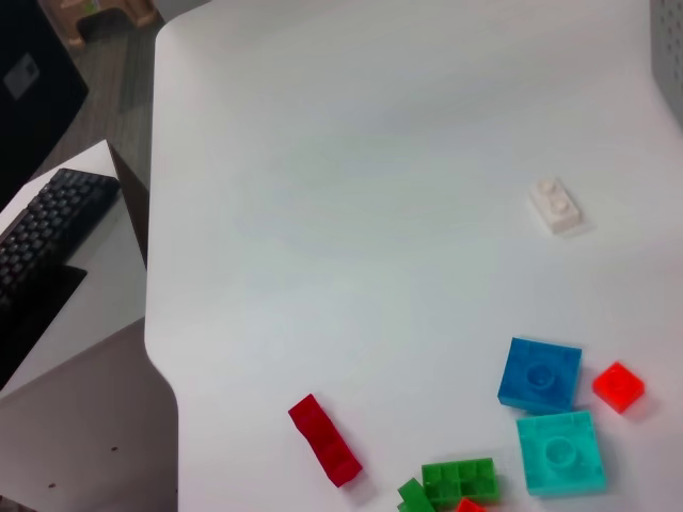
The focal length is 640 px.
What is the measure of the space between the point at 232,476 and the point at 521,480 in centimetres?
14.4

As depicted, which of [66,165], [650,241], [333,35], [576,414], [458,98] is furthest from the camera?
[66,165]

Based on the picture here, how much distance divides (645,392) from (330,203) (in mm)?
220

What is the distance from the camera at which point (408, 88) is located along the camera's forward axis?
0.47 m

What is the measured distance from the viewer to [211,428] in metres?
0.35

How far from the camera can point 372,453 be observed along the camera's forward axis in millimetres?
313

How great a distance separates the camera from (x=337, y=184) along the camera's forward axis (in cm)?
43.3

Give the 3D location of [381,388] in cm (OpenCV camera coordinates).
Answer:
(1.7, 6.6, 33.2)

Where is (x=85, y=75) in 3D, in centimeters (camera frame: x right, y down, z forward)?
(-95.1, -67.1, 237.1)

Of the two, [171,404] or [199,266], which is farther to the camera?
[171,404]

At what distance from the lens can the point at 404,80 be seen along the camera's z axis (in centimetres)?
47.2

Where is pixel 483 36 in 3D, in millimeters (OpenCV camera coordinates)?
(98, -161, 469)

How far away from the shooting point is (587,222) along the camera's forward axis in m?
0.35

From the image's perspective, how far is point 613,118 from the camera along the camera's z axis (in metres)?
0.38

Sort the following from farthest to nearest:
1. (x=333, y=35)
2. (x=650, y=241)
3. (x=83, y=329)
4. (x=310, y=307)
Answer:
(x=83, y=329), (x=333, y=35), (x=310, y=307), (x=650, y=241)

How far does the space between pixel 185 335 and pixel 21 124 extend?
1.662 ft

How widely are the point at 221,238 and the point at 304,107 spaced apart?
0.417 ft

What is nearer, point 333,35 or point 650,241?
point 650,241

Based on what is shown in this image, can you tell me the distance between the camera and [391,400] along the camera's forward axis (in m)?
0.33

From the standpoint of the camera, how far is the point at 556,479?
0.27 m

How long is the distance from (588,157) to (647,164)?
0.03 meters

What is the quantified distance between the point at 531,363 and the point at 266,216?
21.1cm
